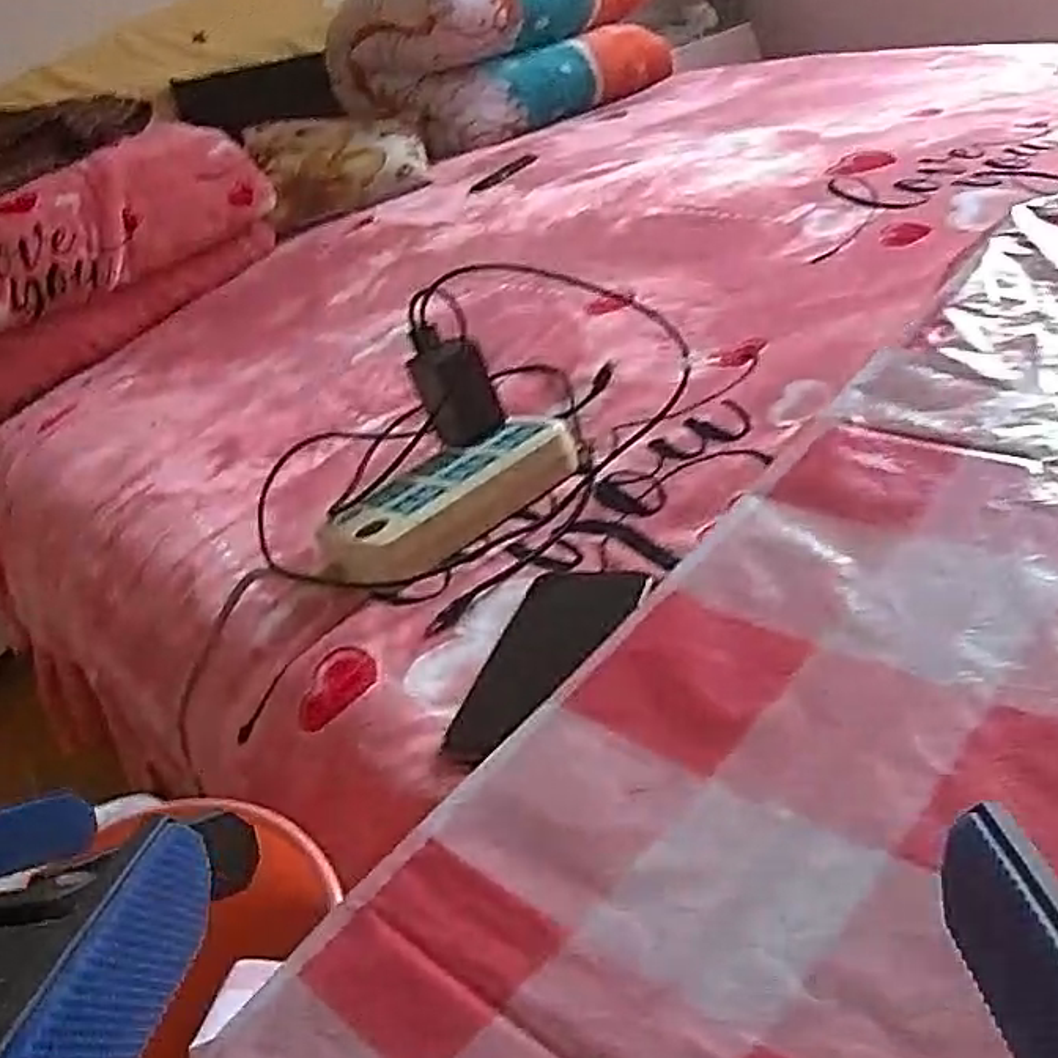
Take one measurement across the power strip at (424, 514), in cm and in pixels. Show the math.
Real size ≈ 17.9 cm
Edge pixels: (330, 577), (563, 422)
Size in pixels = √((563 − 330)² + (577 − 422)²) = 280 px
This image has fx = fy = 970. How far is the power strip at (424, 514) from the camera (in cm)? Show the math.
Depth = focal length × real size / size in pixels = 970 × 17.9 / 280 = 62.0 cm
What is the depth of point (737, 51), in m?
2.51
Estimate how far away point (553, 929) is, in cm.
22.9
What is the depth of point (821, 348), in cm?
65.4
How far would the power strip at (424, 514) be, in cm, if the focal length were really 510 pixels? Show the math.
Depth = focal length × real size / size in pixels = 510 × 17.9 / 280 = 32.6 cm
